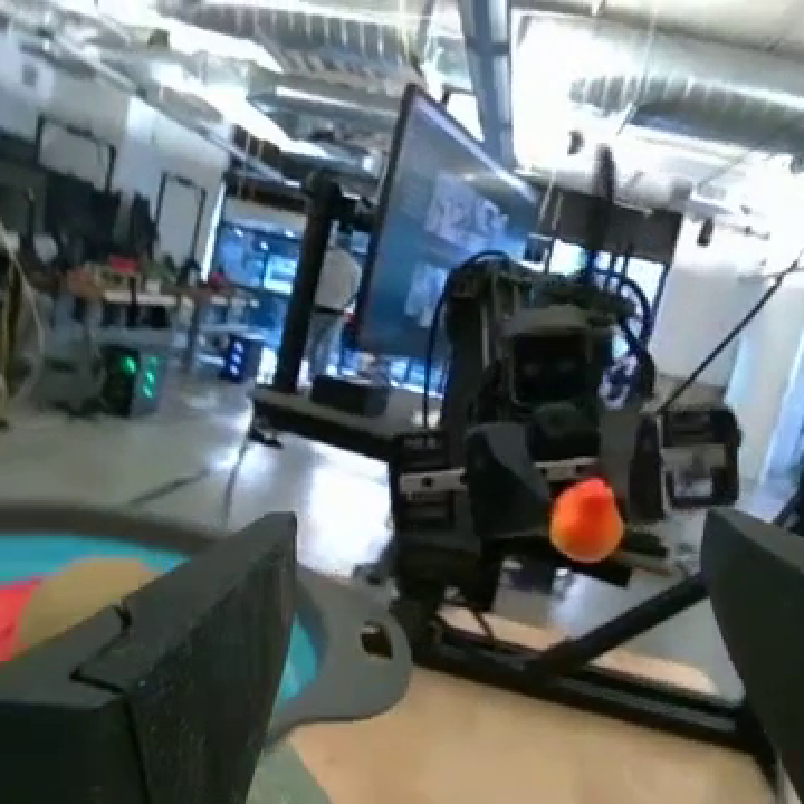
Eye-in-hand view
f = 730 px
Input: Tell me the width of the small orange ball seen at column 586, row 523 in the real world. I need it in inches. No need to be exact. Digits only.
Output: 1
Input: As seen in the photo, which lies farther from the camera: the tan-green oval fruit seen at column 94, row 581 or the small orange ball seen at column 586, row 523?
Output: small orange ball
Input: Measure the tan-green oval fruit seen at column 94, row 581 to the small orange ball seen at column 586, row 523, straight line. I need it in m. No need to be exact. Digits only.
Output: 0.18
